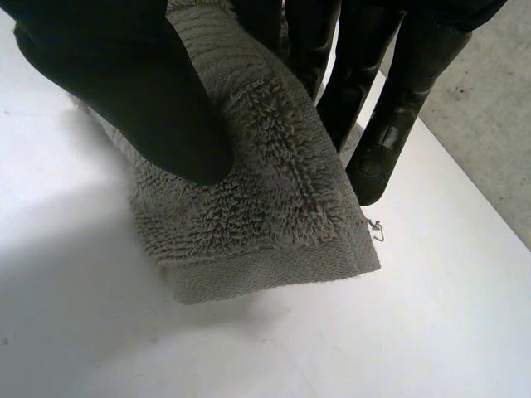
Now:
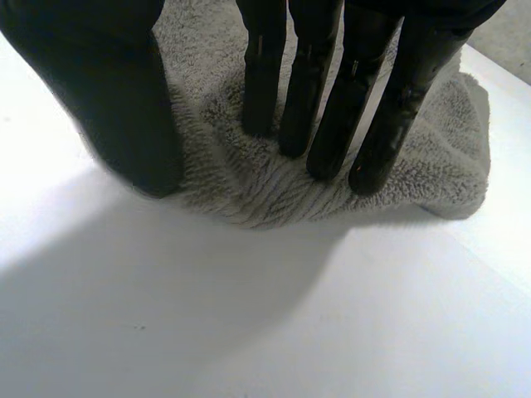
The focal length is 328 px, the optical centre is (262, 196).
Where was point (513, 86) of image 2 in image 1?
[488, 219]
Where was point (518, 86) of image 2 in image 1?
[492, 220]
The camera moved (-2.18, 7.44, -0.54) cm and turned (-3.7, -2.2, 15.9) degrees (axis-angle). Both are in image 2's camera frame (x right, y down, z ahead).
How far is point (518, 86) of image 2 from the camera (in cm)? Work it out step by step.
Same point in image 1: (492, 220)
Lens distortion: small
Without the rotation = (492, 220) rotated by (3.7, 2.2, -15.9) degrees = (507, 132)
Disparity in y = 132 - 86 = 46 px
Pixels from centre = 132 - 196 = -64 px
Depth = (focal length * move down - pixels from centre * move ahead) / disparity = (328 * 7.44 - (-64) * (-0.54)) / 46 = (2440.32 - 34.56) / 46 = 2405.76 / 46 = 52.3 cm
